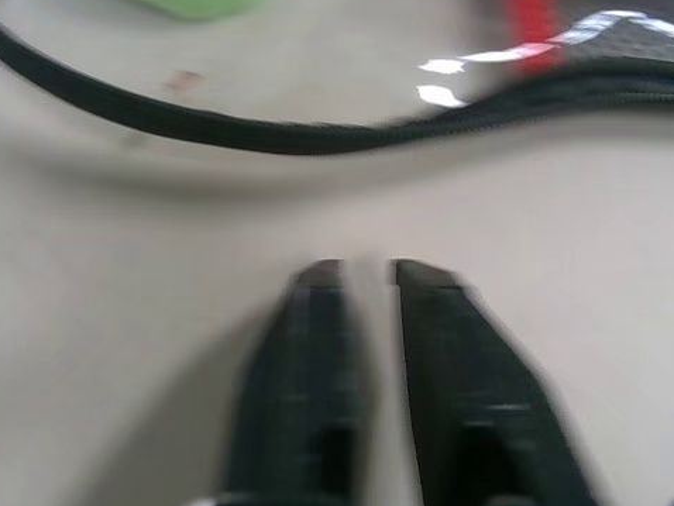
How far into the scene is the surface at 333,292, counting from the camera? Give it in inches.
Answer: 3.3 inches
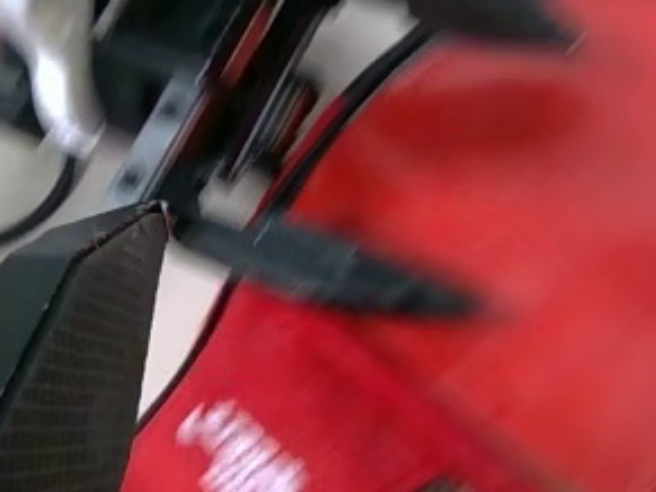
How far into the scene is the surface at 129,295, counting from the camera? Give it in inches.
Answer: 3.6 inches
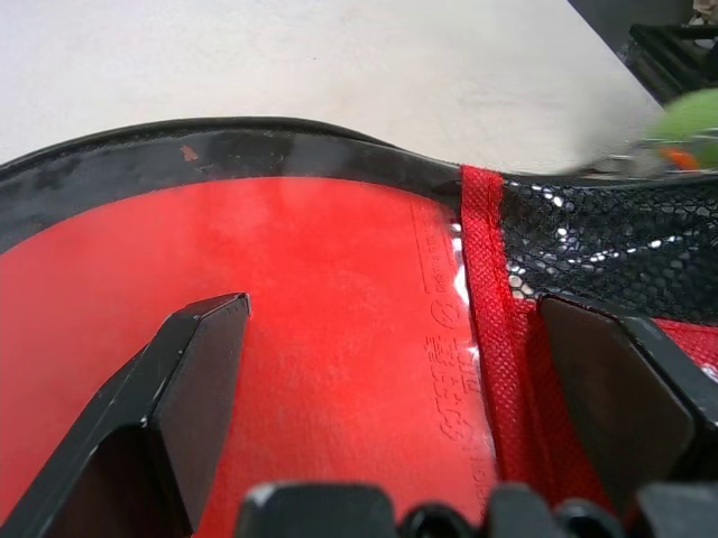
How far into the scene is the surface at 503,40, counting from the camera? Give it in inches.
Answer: 10.0 inches
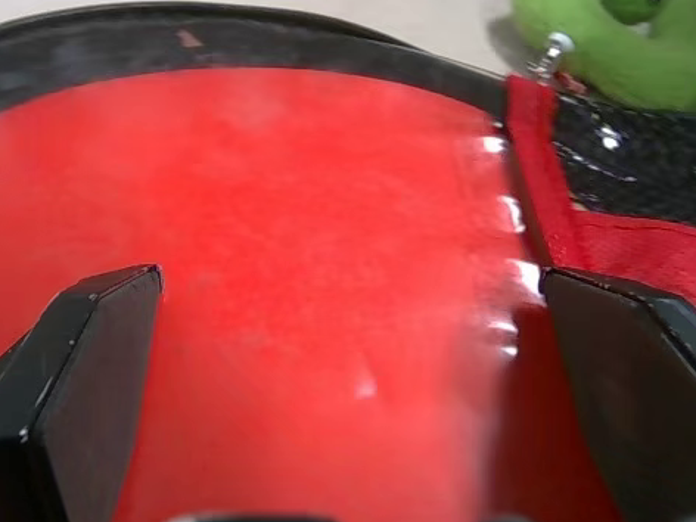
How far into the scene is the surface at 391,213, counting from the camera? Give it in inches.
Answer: 5.0 inches
